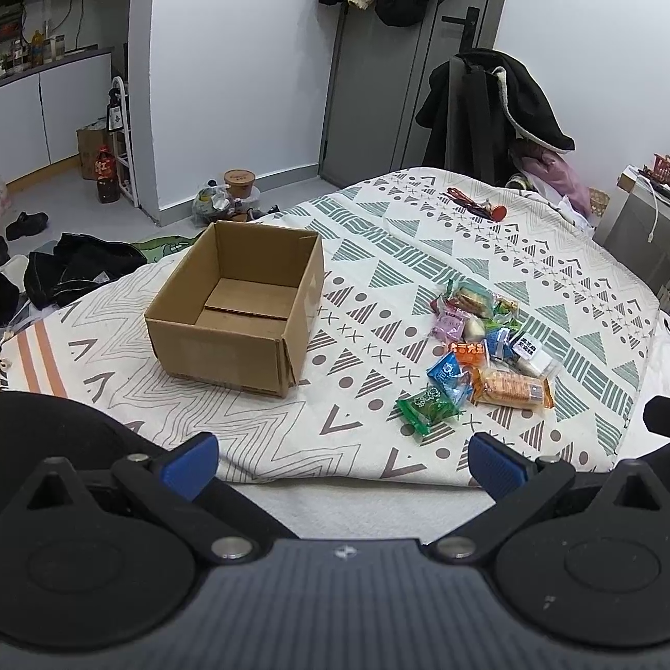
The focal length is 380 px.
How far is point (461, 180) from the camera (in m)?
0.89
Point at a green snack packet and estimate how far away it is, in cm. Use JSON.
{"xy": [426, 408], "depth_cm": 38.3}
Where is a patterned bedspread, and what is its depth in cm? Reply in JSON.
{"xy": [395, 240], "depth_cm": 67.4}
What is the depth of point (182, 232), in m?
1.40
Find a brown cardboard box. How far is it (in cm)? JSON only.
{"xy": [232, 317], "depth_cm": 49.0}
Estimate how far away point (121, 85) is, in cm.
111.5
